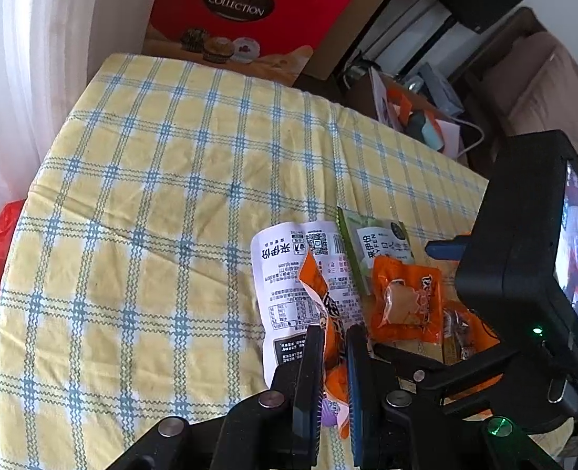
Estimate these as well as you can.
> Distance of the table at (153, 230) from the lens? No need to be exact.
0.18 m
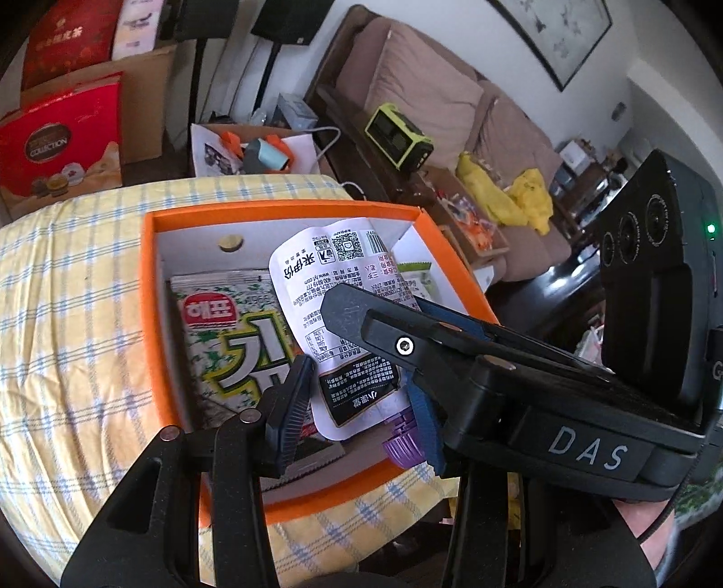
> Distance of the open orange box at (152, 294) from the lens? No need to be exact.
0.11 m
